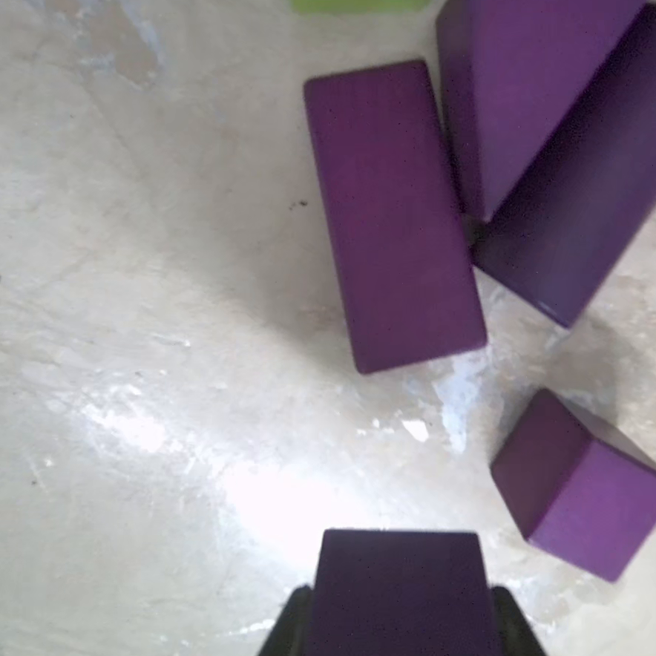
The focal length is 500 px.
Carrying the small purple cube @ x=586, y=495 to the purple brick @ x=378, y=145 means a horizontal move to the left in the frame.
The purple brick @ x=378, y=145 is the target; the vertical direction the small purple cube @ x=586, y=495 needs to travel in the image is up.
